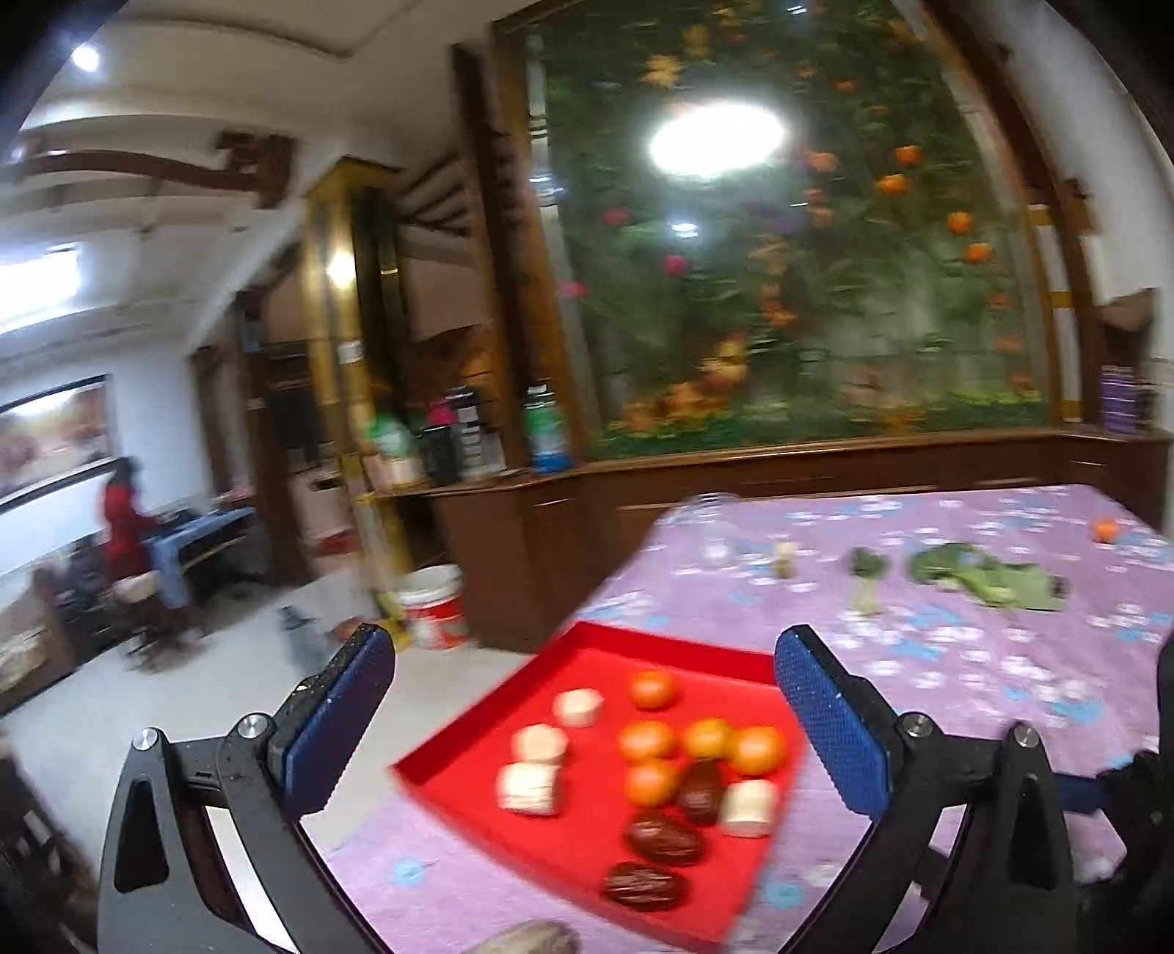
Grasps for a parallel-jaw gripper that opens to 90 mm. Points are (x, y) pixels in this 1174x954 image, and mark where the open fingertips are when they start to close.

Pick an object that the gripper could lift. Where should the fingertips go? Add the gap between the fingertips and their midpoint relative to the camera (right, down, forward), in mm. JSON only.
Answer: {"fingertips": [[602, 828], [733, 863]], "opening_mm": 82, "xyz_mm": [45, 199, 194]}

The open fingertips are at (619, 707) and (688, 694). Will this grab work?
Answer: Yes

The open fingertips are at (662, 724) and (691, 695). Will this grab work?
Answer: No

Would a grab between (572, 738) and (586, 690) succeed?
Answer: Yes

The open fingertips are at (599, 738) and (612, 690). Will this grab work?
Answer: No

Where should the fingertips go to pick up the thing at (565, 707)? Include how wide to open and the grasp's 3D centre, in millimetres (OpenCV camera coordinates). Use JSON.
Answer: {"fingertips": [[547, 718], [612, 707]], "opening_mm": 53, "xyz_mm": [-5, 173, 328]}

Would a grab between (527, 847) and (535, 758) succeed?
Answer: No

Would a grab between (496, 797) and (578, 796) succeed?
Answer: Yes

